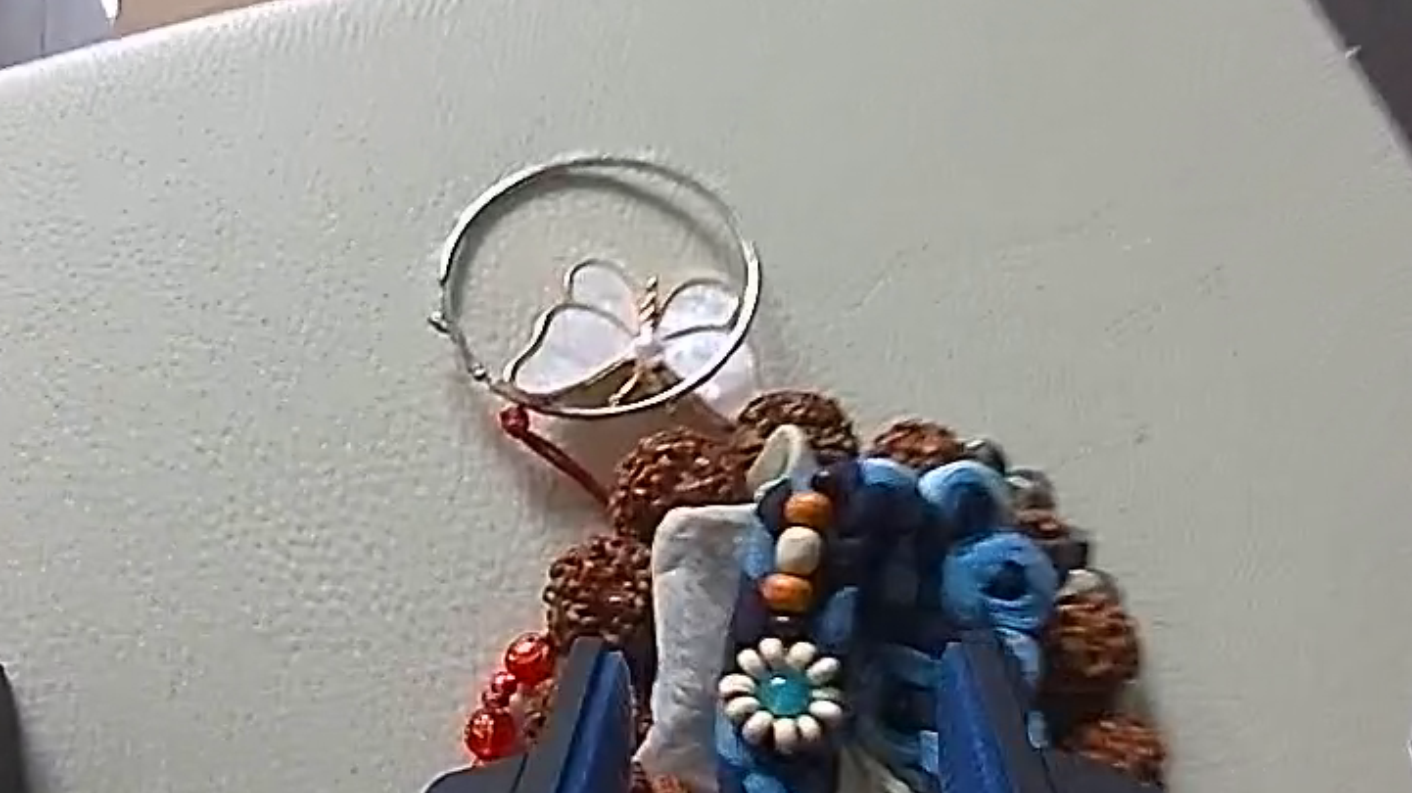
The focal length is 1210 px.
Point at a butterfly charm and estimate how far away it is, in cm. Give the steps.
Location: (615, 343)
Endpoints: (535, 329), (748, 347)
Size in the image = sqrt((748 - 535)^2 + (347 - 329)^2) = 214 px
Actual size ≈ 3.4 cm
Distance = focal length * actual size / size in the image = 1210 * 3.4 / 214 = 19.2 cm
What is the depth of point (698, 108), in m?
0.213
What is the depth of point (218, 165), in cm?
18.8
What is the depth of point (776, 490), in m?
0.145
